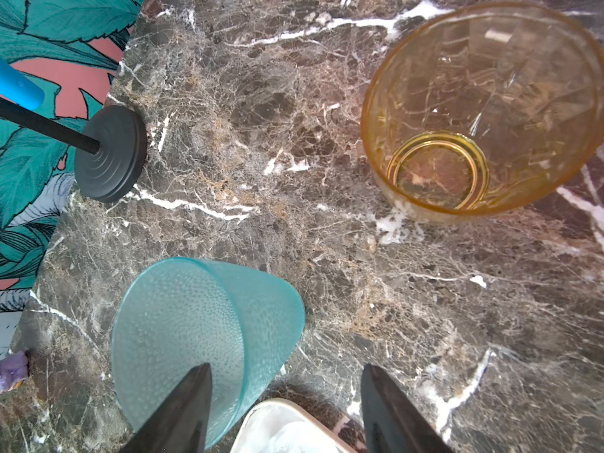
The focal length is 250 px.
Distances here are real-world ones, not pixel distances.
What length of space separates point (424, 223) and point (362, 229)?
4.3 cm

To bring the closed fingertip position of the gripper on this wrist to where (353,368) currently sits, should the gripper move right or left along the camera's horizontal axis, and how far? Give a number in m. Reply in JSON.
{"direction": "right", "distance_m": 0.046}

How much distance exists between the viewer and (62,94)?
338 millimetres

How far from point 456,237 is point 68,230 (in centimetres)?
44.4

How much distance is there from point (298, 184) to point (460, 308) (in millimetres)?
148

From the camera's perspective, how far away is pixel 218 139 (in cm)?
26.3

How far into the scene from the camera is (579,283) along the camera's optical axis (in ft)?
0.533

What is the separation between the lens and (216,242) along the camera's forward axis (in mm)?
245

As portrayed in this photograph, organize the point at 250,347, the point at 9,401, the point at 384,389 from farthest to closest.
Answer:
the point at 9,401 > the point at 250,347 > the point at 384,389

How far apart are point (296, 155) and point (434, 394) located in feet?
0.651

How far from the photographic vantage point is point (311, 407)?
196mm

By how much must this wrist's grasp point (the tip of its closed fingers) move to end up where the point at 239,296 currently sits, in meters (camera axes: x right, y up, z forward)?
(-0.020, 0.024, 0.017)

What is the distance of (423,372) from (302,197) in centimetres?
15.1

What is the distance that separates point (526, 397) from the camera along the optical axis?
16.1 cm

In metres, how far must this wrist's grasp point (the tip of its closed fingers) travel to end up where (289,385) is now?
0.130

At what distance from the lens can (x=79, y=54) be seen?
34.1cm

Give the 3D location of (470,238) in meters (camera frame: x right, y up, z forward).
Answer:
(0.114, -0.008, 0.182)

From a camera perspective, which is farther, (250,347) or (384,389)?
(250,347)

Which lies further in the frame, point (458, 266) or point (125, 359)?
point (458, 266)

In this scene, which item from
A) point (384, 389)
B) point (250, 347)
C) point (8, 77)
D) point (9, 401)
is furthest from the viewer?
point (9, 401)

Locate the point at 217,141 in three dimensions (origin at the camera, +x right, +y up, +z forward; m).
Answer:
(-0.089, 0.083, 0.263)

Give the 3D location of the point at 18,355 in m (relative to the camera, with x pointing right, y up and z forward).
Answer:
(-0.377, -0.159, 0.306)

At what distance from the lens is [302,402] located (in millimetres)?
199

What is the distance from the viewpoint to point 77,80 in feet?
1.143

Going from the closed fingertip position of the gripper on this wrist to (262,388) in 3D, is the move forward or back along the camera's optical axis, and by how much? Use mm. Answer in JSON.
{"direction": "forward", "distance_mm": 28}

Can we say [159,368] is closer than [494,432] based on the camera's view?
Yes

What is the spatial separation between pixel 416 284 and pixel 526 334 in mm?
65
